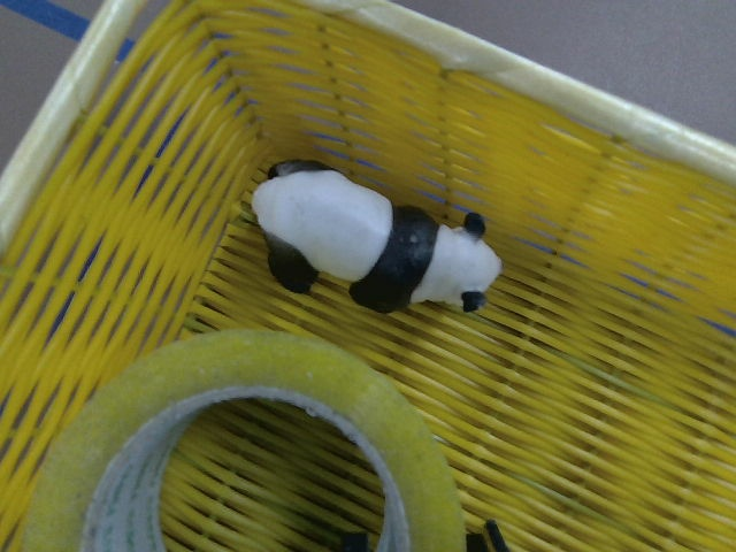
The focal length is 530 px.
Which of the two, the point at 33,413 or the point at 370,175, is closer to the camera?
the point at 33,413

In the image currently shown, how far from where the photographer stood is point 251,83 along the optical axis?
0.180 metres

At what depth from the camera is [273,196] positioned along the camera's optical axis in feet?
0.537

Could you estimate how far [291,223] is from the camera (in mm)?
159

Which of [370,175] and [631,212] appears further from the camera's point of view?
[370,175]

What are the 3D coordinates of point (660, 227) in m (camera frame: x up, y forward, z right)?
(0.014, 0.163, 0.090)

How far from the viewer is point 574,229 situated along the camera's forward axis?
0.181m

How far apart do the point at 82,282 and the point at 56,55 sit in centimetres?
11.3

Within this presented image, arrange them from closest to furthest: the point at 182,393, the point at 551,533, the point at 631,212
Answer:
the point at 182,393 < the point at 631,212 < the point at 551,533

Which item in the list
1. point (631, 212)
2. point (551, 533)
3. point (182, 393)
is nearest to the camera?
point (182, 393)

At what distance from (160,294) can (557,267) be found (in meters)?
0.142

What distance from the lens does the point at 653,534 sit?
0.184 metres

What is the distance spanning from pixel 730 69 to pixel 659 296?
0.109 meters

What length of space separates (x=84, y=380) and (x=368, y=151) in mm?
120

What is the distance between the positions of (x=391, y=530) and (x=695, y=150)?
12.8 centimetres

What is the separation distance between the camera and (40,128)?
5.57 inches

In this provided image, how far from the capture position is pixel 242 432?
190 millimetres

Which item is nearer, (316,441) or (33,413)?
(33,413)

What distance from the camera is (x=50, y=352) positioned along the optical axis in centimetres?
15.6

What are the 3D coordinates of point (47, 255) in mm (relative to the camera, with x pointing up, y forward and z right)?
(5, 148, -90)

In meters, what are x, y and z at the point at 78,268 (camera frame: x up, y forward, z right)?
(0.002, 0.156, -0.085)

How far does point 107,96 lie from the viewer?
0.491ft

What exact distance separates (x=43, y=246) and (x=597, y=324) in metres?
0.182
